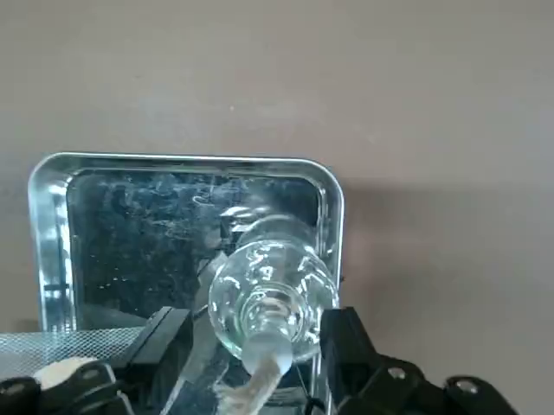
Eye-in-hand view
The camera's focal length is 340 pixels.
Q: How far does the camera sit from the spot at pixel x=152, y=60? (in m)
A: 0.220 metres.
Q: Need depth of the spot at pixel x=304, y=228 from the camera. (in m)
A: 0.231 metres.
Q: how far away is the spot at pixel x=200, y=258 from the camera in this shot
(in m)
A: 0.240 metres.
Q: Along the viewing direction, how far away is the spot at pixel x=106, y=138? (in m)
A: 0.230 metres.
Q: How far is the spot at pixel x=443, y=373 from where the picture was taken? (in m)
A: 0.243 metres.
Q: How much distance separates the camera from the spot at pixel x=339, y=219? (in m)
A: 0.211 metres.
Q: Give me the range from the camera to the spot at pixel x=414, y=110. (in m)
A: 0.217 metres.
